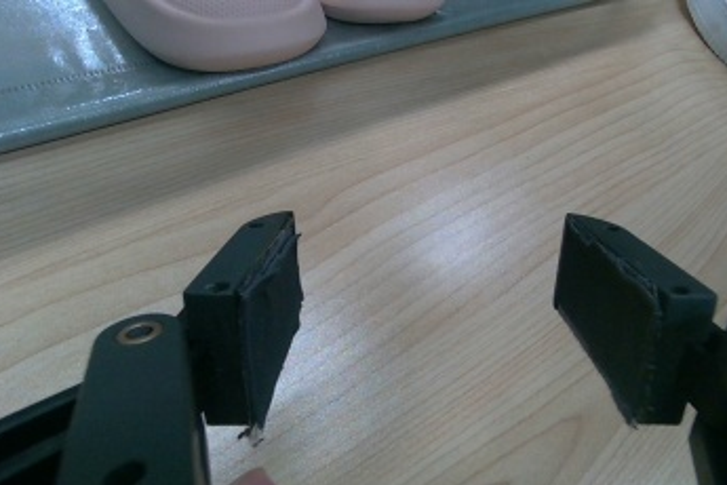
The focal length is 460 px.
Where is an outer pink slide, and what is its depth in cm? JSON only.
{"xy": [211, 36], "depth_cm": 18.5}
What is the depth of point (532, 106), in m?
0.265
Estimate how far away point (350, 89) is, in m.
0.234
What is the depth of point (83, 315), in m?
0.147
